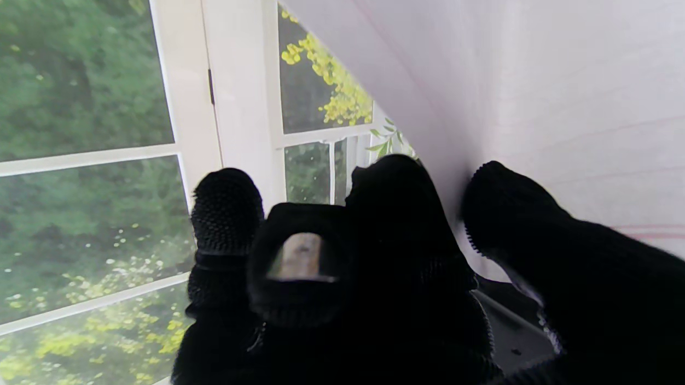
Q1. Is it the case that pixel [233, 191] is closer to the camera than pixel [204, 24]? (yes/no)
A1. yes

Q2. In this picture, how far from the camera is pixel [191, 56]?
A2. approx. 33.2 centimetres

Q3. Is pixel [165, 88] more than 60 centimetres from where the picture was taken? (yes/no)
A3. no

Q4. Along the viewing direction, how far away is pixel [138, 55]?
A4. approx. 29.8 centimetres

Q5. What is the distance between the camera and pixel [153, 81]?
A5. approx. 31.4 centimetres

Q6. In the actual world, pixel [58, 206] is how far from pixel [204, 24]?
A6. approx. 24.2 centimetres

